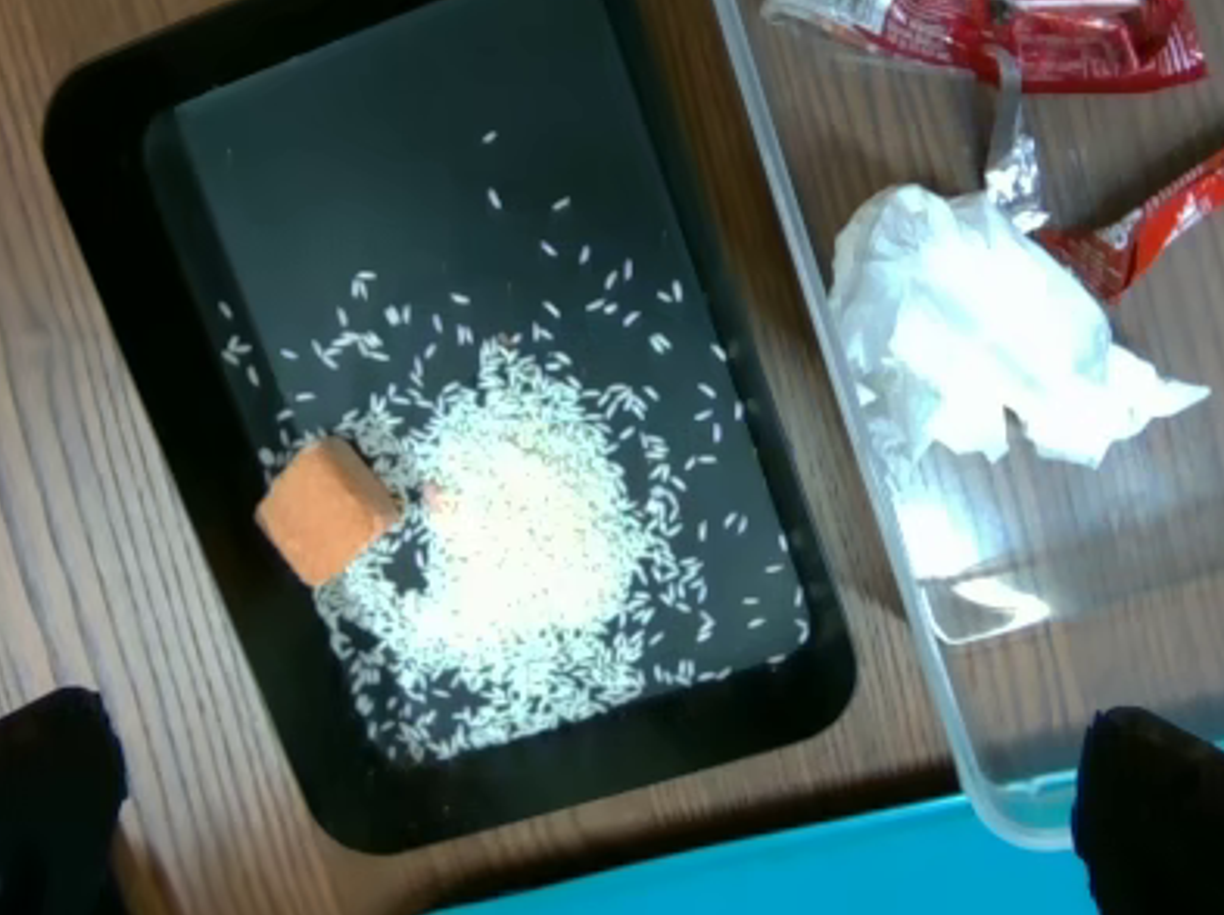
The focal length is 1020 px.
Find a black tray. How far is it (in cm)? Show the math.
Pixel: (200, 138)
Endpoints: (183, 502), (727, 284)
Span in the image = √((727 − 183)² + (502 − 284)²) = 586 px
True span ≈ 19.0 cm
Depth = focal length × true span / span in the image = 1020 × 19.0 / 586 = 33.1 cm
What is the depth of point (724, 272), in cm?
32.9
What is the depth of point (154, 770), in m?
0.379
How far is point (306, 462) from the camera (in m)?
0.330
